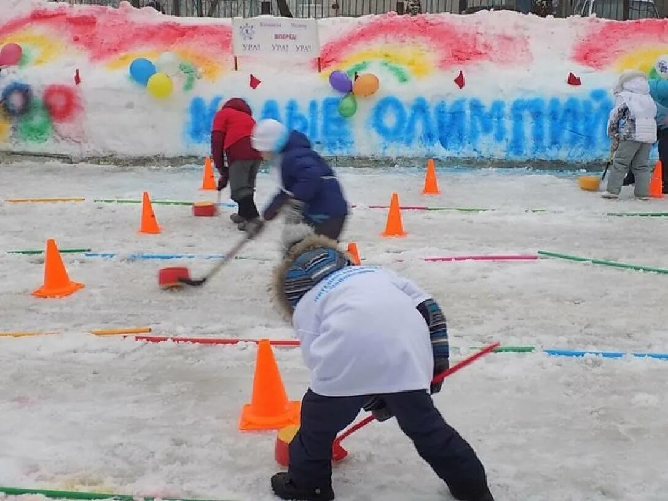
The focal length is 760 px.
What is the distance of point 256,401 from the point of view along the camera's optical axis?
348cm

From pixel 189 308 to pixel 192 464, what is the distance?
6.76 feet

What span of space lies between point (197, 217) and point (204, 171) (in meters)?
1.80

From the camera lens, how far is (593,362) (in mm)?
4047

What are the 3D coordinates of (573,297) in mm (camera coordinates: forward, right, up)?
(5203, 1635, -323)

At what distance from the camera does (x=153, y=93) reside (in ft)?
36.0

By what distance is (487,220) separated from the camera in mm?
7559

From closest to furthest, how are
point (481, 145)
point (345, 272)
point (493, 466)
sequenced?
point (345, 272) < point (493, 466) < point (481, 145)

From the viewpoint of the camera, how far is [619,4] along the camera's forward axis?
15125mm

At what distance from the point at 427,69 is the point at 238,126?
4961 mm

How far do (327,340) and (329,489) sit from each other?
682 millimetres

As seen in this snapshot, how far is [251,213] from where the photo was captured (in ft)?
24.4

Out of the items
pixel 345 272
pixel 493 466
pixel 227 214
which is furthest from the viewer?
pixel 227 214

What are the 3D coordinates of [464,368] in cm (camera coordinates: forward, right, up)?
(402, 69, -62)

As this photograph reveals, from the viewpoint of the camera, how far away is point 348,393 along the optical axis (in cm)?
249

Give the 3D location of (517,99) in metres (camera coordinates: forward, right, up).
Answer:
(10.97, 2.63, 2.17)

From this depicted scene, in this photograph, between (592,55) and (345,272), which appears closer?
(345,272)

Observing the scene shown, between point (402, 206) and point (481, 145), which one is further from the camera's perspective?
point (481, 145)

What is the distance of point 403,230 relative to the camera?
7145mm

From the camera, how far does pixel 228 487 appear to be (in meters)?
2.93

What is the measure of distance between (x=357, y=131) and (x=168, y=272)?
613 centimetres

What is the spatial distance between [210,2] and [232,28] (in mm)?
6947

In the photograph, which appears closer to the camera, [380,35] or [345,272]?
[345,272]
